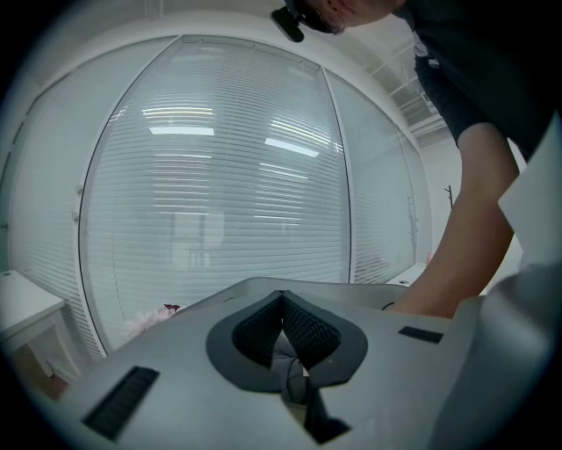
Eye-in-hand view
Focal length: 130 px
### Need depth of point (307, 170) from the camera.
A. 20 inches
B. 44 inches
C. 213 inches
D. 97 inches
A

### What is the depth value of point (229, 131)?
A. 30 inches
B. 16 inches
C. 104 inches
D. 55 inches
B

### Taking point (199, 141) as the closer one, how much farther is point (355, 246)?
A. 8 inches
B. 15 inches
A

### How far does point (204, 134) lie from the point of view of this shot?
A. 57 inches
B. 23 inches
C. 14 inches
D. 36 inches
C

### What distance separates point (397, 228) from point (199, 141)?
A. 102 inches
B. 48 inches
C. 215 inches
B

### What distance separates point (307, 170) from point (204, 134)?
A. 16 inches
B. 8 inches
A

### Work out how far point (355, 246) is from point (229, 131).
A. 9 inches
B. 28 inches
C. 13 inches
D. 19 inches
B

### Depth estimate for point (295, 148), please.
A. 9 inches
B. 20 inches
B

